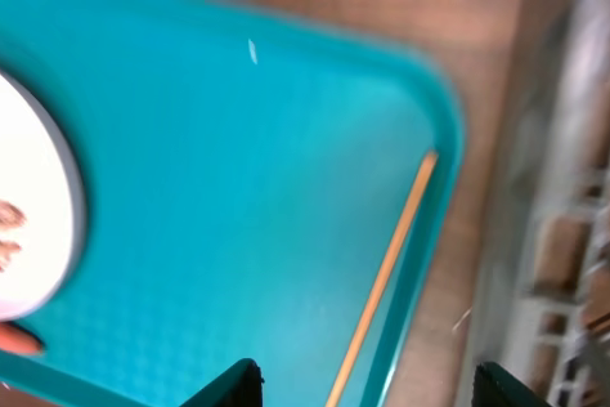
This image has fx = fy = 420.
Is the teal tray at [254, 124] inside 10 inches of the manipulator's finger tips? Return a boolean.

true

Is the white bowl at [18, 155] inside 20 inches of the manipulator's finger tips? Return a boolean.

true

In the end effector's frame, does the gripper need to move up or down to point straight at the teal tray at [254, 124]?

up

